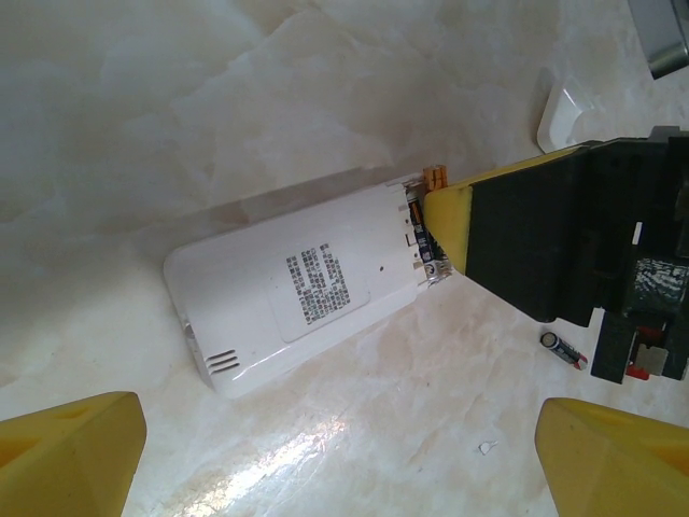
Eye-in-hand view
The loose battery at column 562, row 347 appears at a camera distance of 26 centimeters.
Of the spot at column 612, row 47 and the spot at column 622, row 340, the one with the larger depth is the spot at column 612, row 47.
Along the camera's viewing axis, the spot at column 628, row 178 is 12 centimeters out.
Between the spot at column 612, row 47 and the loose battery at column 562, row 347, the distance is 24 centimeters.
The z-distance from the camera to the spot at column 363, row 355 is 19 centimeters.
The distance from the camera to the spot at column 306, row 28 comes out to 18 centimeters.
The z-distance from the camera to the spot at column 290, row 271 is 15 centimeters.
